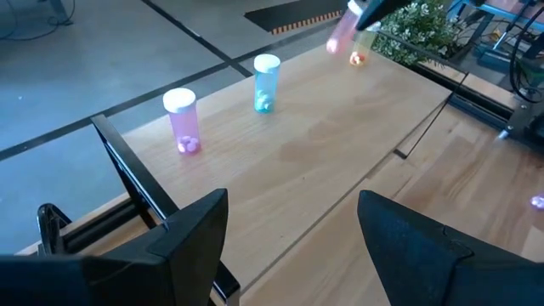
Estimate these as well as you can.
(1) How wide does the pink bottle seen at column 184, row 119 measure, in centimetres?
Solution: 2.2 cm.
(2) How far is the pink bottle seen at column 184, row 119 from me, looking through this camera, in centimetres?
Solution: 23.8 cm.
